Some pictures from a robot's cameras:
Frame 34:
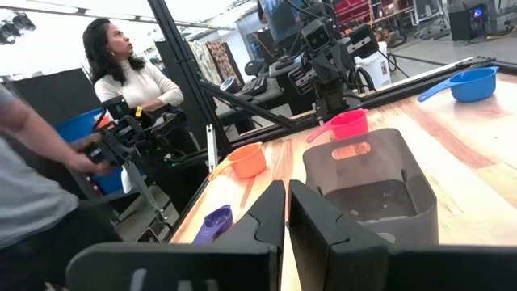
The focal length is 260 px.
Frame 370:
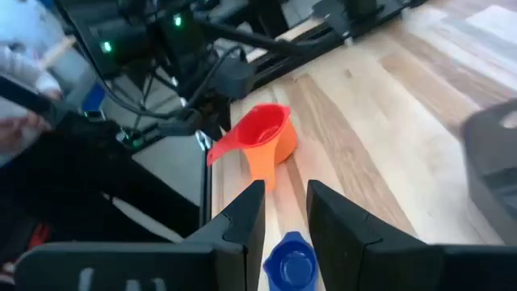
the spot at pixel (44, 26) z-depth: 3.08 metres.
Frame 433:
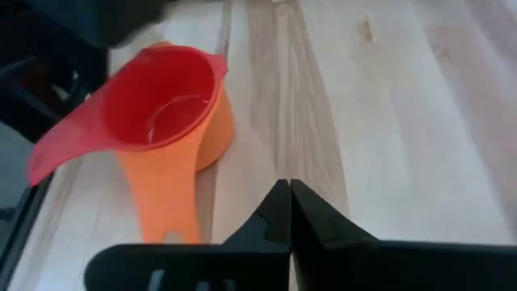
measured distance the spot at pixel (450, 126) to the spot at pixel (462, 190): 0.04 metres.
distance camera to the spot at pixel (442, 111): 0.18 metres.
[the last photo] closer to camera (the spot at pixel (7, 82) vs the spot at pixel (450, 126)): The spot at pixel (7, 82).
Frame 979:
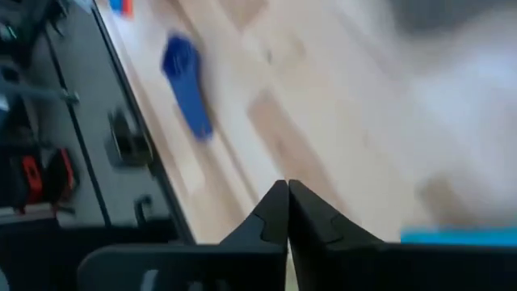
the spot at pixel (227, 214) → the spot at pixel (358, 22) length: 0.23 metres.
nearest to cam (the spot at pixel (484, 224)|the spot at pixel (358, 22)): The spot at pixel (484, 224).
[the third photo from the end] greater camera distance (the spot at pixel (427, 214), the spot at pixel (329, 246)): The spot at pixel (427, 214).
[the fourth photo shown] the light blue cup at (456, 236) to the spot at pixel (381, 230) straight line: 0.05 metres.
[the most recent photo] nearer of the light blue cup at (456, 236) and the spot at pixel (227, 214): The light blue cup at (456, 236).
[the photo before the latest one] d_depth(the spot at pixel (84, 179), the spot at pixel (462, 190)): 0.04 metres.
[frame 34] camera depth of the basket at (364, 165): 0.38 metres.
